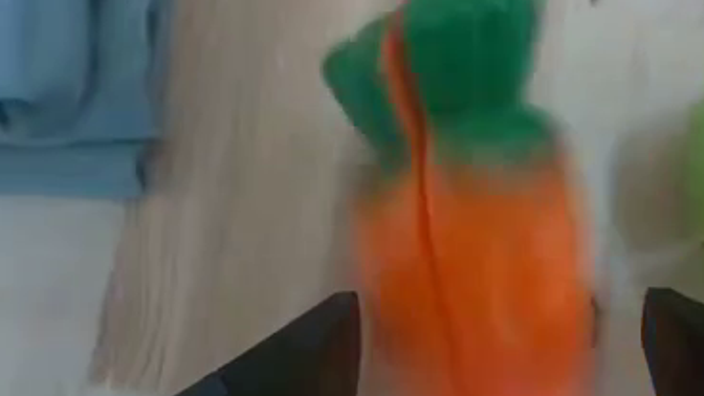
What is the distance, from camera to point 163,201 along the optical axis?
139mm

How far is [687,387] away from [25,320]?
12.7 centimetres

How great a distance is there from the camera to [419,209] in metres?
0.099

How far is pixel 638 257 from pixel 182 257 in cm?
9.7

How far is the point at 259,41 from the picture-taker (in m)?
0.142

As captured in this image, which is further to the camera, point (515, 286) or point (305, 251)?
point (305, 251)

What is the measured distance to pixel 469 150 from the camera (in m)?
0.098

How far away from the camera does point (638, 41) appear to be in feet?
0.439

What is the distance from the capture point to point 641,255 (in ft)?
0.418

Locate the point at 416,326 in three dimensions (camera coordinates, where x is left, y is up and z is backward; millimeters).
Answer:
(-11, -21, -103)

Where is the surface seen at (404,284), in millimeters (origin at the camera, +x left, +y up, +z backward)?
(-9, -14, -102)

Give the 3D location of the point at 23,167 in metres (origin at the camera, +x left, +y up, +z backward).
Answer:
(0.064, 0.006, -0.134)

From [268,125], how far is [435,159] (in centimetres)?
5.2

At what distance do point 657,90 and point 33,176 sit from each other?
0.134 metres

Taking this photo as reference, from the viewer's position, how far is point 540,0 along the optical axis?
0.451 ft

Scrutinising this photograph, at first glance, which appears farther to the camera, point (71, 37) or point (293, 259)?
point (293, 259)

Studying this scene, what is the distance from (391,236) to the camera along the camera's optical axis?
0.103 metres

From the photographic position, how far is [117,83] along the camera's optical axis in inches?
4.86

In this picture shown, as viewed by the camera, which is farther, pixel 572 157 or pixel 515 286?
pixel 572 157
